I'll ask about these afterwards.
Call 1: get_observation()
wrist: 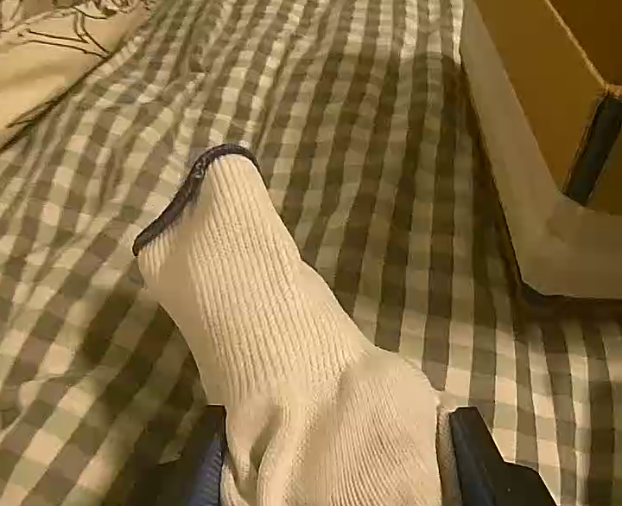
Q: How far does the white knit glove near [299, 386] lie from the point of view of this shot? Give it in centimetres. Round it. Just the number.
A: 11
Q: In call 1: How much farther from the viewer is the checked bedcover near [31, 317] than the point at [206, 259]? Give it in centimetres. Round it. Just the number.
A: 4
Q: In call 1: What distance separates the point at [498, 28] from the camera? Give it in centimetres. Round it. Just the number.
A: 20
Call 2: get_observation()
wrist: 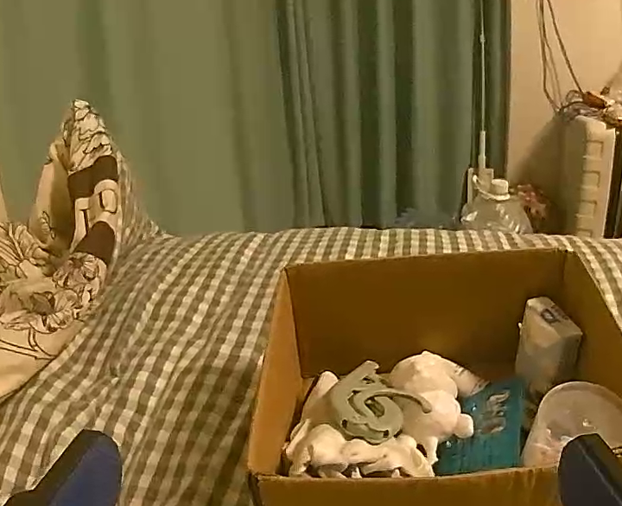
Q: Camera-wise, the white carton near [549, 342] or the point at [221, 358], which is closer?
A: white carton near [549, 342]
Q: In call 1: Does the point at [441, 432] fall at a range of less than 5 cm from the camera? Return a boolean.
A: False
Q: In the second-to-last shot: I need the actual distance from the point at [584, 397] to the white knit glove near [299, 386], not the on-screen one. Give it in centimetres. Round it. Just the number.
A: 13
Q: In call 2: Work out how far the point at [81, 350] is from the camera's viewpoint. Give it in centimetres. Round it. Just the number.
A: 48
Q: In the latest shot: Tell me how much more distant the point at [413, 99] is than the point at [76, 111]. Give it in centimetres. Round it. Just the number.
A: 156
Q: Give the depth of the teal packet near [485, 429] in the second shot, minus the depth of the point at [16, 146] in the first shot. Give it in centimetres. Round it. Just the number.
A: 7
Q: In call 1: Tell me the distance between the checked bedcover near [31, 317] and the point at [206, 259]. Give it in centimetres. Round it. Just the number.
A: 9
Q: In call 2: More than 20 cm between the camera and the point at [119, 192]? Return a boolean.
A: True
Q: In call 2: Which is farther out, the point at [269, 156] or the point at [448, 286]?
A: point at [269, 156]
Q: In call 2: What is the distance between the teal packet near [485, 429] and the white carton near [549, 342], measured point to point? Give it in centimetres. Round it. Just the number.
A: 7
